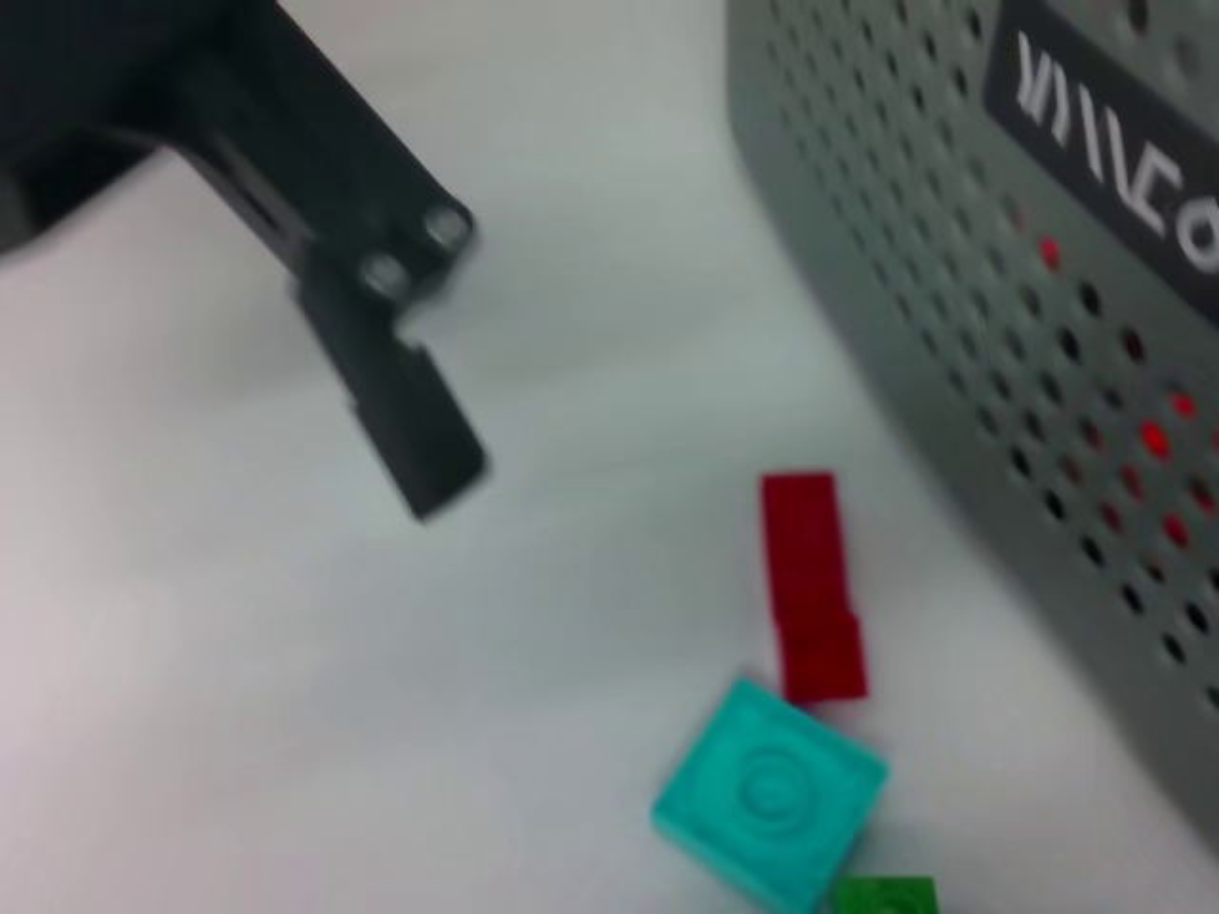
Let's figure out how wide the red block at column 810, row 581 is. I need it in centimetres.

1.6

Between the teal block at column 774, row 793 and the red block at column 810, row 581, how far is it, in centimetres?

4.4

